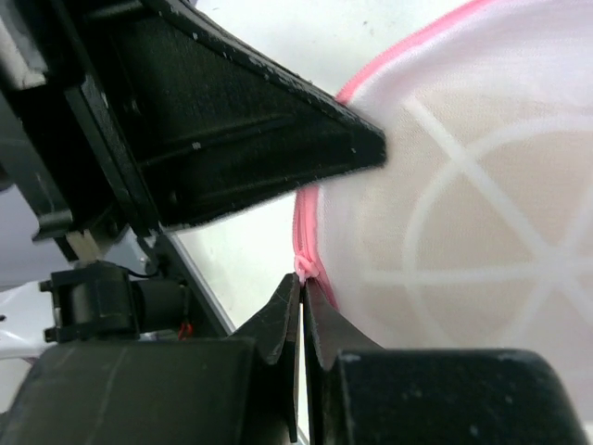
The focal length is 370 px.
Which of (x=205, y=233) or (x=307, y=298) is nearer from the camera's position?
(x=307, y=298)

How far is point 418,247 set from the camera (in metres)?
0.146

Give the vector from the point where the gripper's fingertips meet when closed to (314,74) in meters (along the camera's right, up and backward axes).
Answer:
(0.011, 0.161, -0.188)

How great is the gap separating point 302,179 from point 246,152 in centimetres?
2.1

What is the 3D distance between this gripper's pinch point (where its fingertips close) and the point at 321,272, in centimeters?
1.4

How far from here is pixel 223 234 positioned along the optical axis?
0.423 meters

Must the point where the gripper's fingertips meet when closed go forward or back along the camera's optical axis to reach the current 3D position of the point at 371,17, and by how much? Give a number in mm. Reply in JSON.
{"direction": "forward", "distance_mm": 150}

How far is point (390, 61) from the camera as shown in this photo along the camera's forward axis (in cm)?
11.9

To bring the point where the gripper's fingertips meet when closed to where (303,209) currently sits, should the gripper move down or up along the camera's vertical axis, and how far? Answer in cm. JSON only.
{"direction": "up", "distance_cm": 2.5}

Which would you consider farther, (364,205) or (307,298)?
(364,205)

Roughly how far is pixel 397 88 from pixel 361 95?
0.013m

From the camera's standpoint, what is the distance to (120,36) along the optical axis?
9.8cm

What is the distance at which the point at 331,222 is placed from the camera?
0.139 meters

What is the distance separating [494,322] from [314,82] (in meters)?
0.268

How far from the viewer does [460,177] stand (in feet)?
0.452

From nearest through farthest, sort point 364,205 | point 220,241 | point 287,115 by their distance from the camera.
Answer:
point 287,115 < point 364,205 < point 220,241

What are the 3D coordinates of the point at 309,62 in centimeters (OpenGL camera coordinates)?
(0.6, 15.6, -34.2)

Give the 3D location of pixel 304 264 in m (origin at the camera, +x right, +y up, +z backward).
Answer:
(0.000, -0.014, -0.136)

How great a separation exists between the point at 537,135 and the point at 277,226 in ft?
0.867

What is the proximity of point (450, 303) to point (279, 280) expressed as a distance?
232mm

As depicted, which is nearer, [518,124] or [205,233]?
[518,124]

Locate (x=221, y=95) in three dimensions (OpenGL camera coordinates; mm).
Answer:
(-25, 40, -109)

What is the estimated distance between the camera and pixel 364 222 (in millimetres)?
142

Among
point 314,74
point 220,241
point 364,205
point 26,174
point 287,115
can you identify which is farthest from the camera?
point 220,241

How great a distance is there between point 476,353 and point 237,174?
10.0 cm

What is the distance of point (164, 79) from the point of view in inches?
4.11

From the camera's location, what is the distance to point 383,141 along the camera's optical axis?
12.4cm
